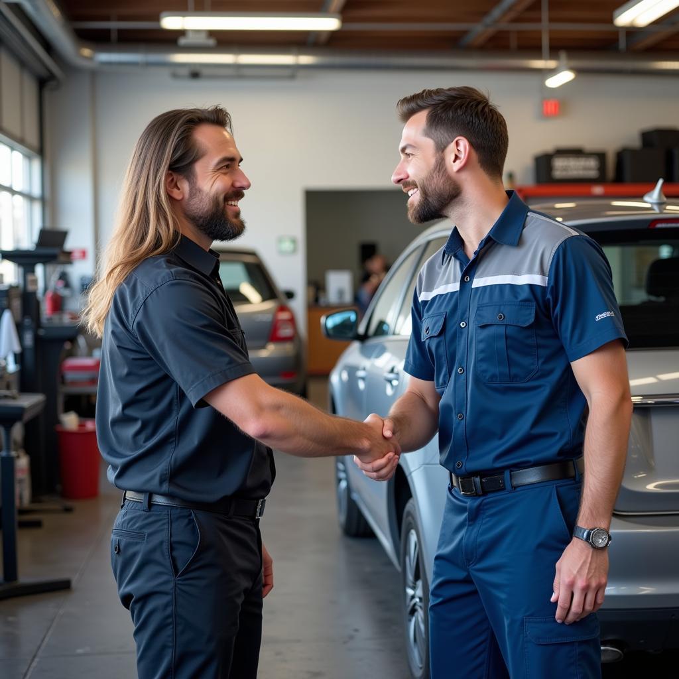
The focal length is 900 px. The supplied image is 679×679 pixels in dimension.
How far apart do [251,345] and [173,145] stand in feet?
21.9

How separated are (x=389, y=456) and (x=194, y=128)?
0.92 meters

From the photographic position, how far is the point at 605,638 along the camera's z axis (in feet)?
7.77

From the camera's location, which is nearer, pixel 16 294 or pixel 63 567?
pixel 63 567

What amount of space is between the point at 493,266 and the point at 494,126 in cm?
34

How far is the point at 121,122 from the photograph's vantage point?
41.9 feet

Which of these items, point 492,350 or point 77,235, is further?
point 77,235

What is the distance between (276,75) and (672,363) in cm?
1117

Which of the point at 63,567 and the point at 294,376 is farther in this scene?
the point at 294,376

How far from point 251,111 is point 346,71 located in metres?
1.50

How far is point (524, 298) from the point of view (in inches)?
76.7

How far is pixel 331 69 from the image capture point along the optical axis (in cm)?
1259

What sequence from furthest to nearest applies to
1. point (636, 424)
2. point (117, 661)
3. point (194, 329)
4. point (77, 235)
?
point (77, 235)
point (117, 661)
point (636, 424)
point (194, 329)

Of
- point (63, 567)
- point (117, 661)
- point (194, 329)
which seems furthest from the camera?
point (63, 567)

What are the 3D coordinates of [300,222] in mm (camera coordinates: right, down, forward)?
(-569, -1715, 13156)

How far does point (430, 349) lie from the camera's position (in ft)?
7.30

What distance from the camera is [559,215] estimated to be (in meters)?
2.85

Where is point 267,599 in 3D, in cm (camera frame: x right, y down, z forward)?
(-35, 125, 432)

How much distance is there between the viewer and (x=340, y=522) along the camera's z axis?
5426 millimetres

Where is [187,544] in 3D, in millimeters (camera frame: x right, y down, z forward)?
(-320, 432, 1896)

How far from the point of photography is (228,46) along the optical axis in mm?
12594

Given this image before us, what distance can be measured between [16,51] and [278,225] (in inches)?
169

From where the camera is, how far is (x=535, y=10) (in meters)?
11.9
